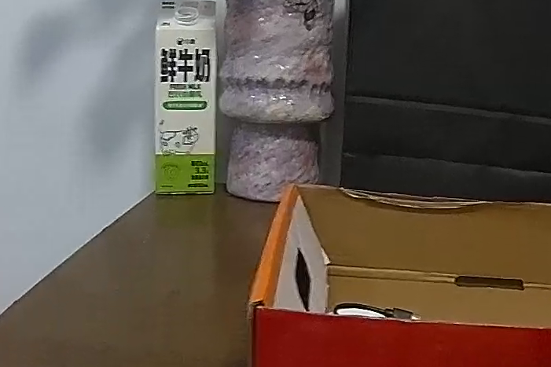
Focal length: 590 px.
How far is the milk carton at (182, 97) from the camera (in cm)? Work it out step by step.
Physical size ≈ 7.2 cm
Opposite edges: (155, 97), (216, 98)
Apparent size = √((216 − 155)² + (98 − 97)²) = 61 px
Depth = focal length × physical size / apparent size = 590 × 7.2 / 61 = 69.6 cm
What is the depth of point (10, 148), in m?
0.820
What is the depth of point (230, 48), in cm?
63.3
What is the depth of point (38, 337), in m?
0.350
